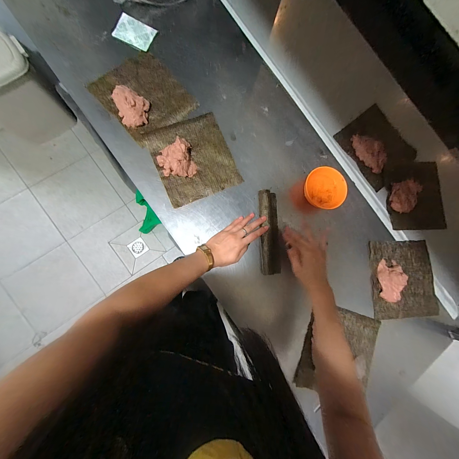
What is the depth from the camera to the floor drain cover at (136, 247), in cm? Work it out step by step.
Opposite edges: (130, 252), (145, 243)
True size parallel to the image plane ≈ 11.0 cm
Apparent size = √((145 - 130)² + (252 - 243)²) = 17 px
Focal length ≈ 200 px
Distance from the camera = focal length × true size / apparent size = 200 × 11.0 / 17 = 129.4 cm
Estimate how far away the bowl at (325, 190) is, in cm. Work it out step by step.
Opposite edges: (303, 188), (347, 188)
True size parallel to the image plane ≈ 11.3 cm
Apparent size = 347 - 303 = 44 px
Distance from the camera = focal length × true size / apparent size = 200 × 11.3 / 44 = 51.4 cm
